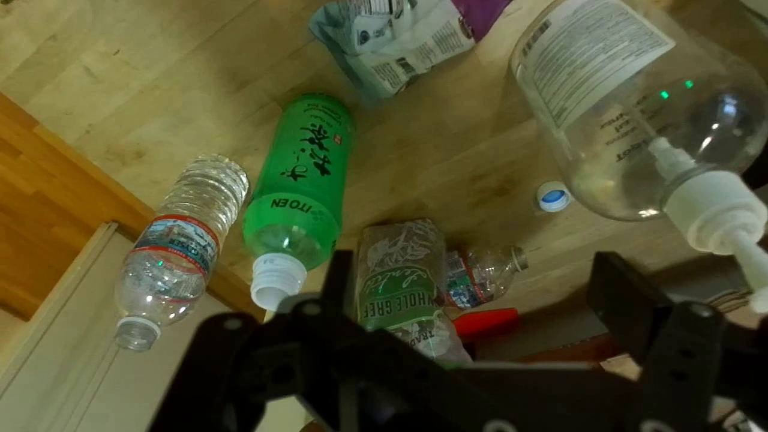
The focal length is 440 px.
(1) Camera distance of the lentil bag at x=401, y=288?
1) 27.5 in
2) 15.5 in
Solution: 2)
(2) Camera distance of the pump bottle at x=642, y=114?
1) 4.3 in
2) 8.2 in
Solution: 2)
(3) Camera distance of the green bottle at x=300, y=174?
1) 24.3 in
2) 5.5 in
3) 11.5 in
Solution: 3)
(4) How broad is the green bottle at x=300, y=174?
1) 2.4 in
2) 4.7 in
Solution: 1)
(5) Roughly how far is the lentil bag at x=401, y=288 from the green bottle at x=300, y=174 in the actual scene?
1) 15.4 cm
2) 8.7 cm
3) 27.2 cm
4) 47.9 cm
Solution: 1)
